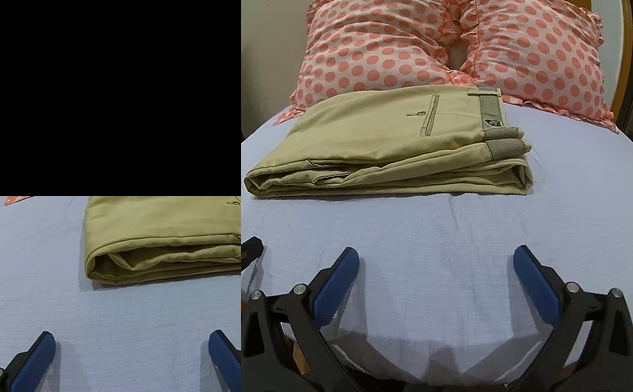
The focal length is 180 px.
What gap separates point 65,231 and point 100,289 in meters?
0.11

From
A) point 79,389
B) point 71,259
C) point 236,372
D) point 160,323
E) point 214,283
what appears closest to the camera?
point 236,372

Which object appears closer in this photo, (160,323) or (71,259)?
(160,323)

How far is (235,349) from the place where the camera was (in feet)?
0.26

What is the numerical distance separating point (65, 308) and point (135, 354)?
0.212 feet

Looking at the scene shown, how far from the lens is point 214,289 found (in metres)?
0.14

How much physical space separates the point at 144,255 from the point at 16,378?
0.391 ft

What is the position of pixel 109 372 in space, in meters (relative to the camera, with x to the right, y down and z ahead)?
(-0.007, 0.049, 0.107)

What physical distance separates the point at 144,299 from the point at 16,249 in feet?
0.55

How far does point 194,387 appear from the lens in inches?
3.78

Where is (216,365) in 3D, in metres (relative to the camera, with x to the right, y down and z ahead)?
(0.057, 0.044, 0.094)

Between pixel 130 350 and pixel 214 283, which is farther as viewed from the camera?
pixel 214 283

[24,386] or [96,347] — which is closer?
[24,386]

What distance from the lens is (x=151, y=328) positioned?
12.6cm

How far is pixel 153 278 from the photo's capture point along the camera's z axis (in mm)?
152

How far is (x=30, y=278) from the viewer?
0.16 meters

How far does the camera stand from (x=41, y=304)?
0.14 meters

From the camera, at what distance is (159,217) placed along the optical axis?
0.589 ft

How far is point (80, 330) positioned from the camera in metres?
0.13

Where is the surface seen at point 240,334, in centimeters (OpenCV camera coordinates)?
(8.9, 3.2, 11.4)

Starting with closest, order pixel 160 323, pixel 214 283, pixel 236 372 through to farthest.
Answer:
pixel 236 372 < pixel 160 323 < pixel 214 283

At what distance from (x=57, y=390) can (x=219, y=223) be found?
191mm

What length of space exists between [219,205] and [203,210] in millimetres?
40
